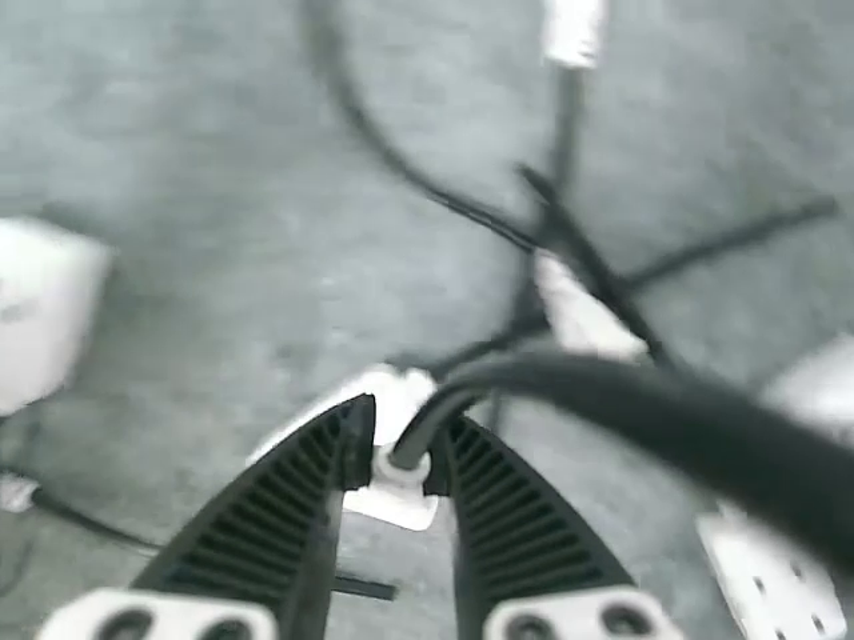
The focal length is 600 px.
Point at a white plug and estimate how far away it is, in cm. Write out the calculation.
Pixel: (55, 270)
Endpoints: (56, 227), (56, 390)
Size in pixels = 390 − 227 = 163 px
True size ≈ 5.3 cm
Depth = focal length × true size ÷ size in pixels = 600 × 5.3 ÷ 163 = 19.5 cm
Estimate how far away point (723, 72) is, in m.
0.177
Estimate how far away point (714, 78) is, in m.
0.178
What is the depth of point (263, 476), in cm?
10.0
